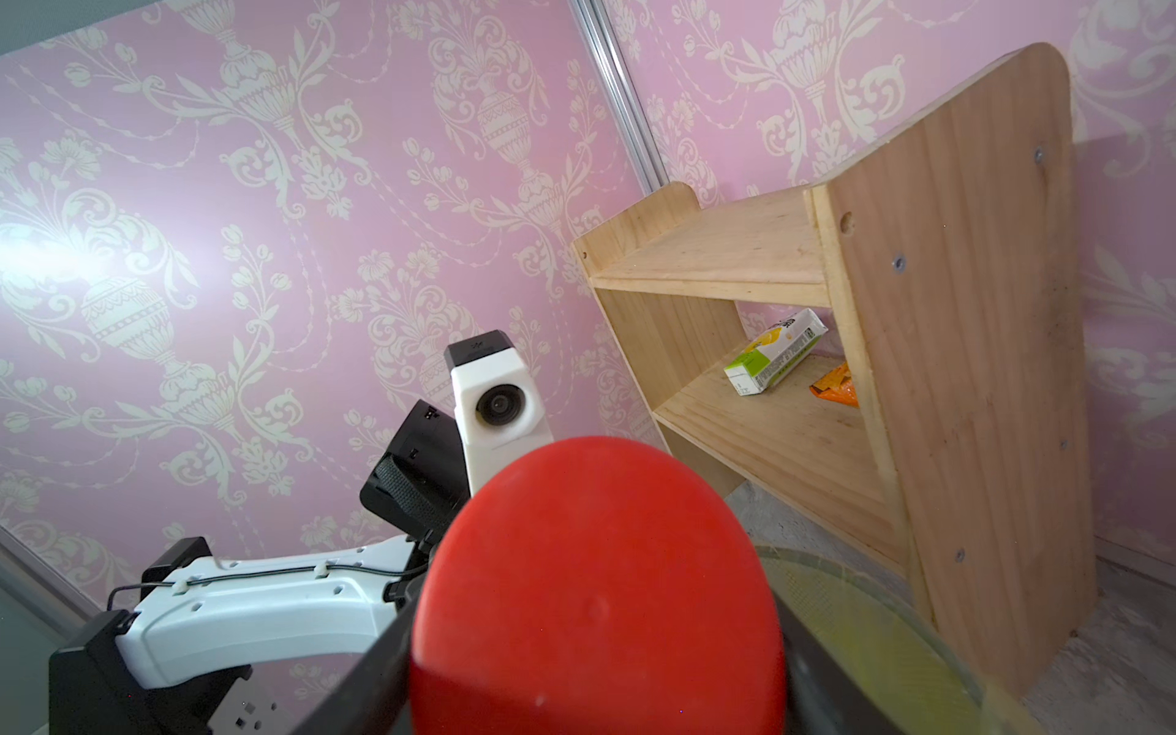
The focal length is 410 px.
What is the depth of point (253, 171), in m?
0.550
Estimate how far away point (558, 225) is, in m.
0.718
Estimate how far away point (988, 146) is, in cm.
23.2
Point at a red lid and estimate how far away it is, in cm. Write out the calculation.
Location: (598, 610)
Edge pixels: (424, 586), (767, 586)
Apparent size = 767 - 424 = 343 px
True size ≈ 6.0 cm
Depth = focal length · true size / apparent size = 410 · 6.0 / 343 = 7.2 cm
